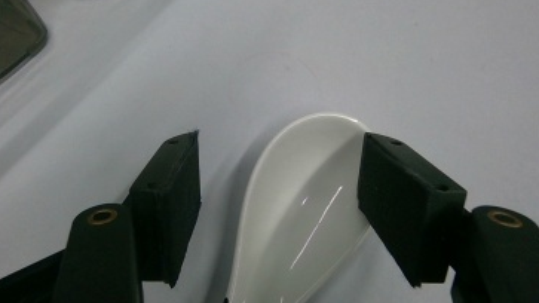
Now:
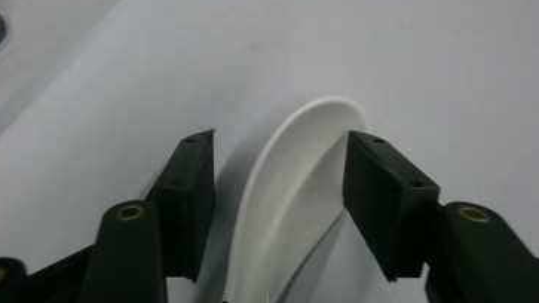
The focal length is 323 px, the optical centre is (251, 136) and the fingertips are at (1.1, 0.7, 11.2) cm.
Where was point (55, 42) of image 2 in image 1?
[95, 52]
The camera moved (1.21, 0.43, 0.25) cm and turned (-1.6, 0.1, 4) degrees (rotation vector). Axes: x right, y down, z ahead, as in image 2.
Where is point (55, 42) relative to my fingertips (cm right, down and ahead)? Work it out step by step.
Match in image 1: (95, 52)
Lens distortion: small
Without the rotation = (95, 52) rotated by (1.6, -0.1, -4) degrees = (87, 53)
Shift in x = 87 − 55 = 32 px
Pixels from centre = 87 − 251 = -164 px
Depth = (focal length × move right − pixels from centre × move ahead) / shift = (323 × 1.21 − (-164) × 0.25) / 32 = (390.83 − (-41)) / 32 = 431.83 / 32 = 13.5 cm
Right of the camera = (x − centre x) × depth / focal length = (55 − 251) × 13.5 / 323 = -8.2 cm
Down from the camera = (y − centre y) × depth / focal length = (42 − 136) × 13.5 / 323 = -3.9 cm
Offset = (right, down, depth) − fingertips = (-8.2, -3.9, 13.5) − (1.1, 0.7, 11.2) = (-9.3, -4.6, 2.3) cm
If I closed now, would that point be between the fingertips? no
